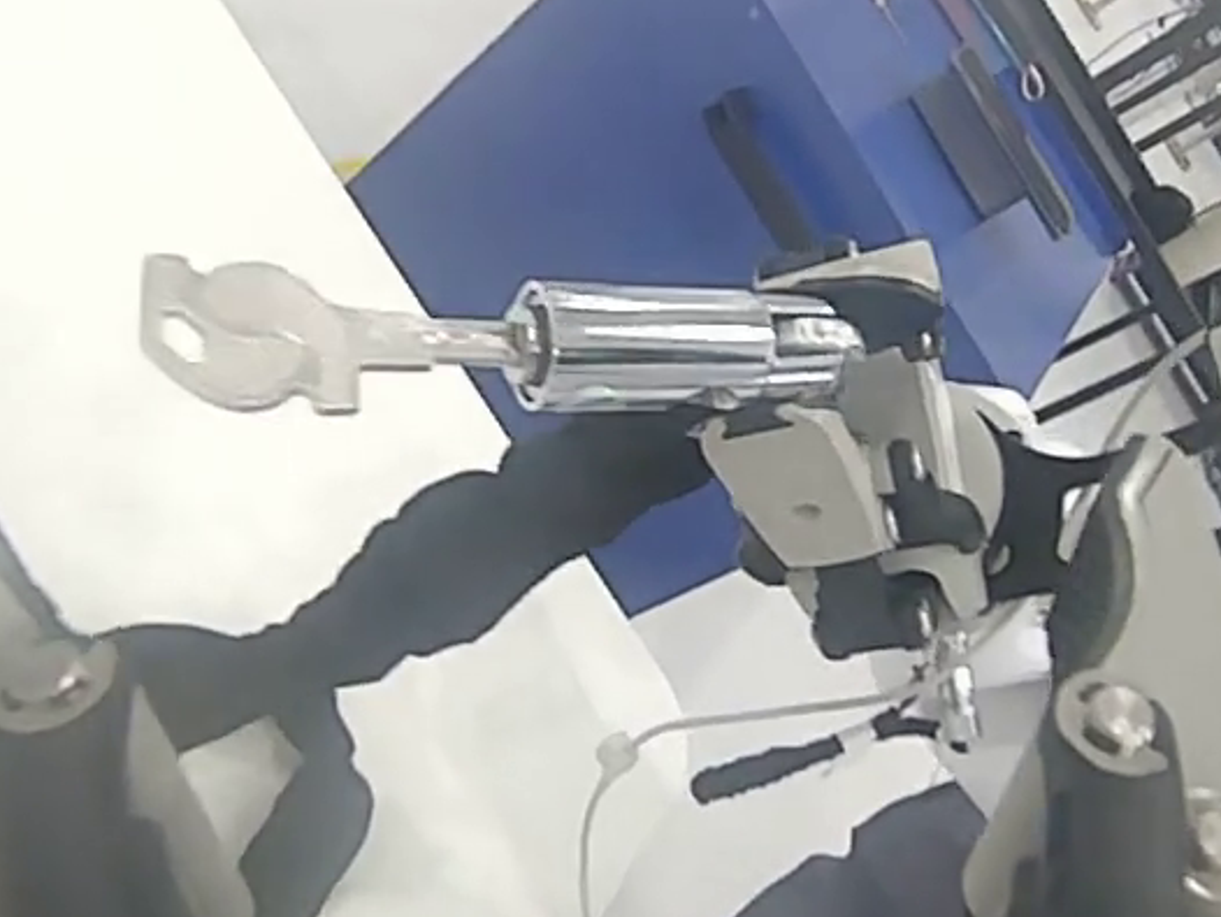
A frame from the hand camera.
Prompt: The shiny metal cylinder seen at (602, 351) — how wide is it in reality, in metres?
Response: 0.016

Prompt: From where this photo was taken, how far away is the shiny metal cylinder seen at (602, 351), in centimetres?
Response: 15.0

